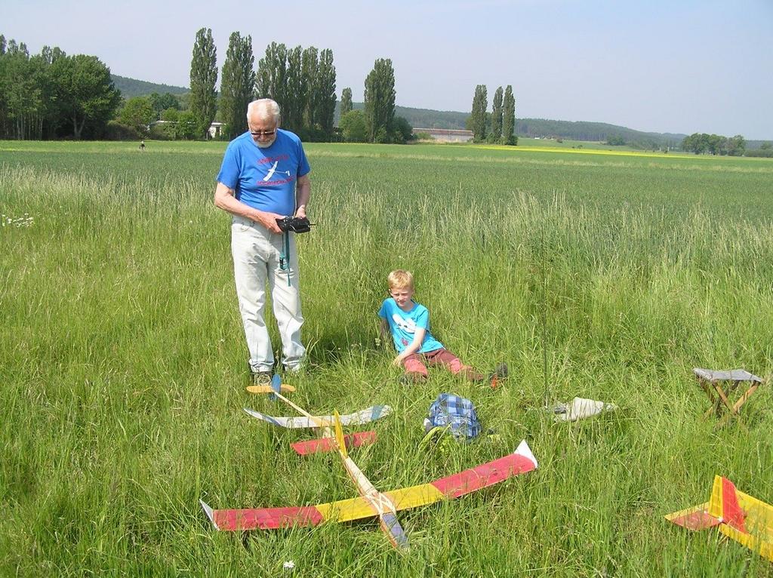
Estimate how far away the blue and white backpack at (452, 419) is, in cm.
337.5
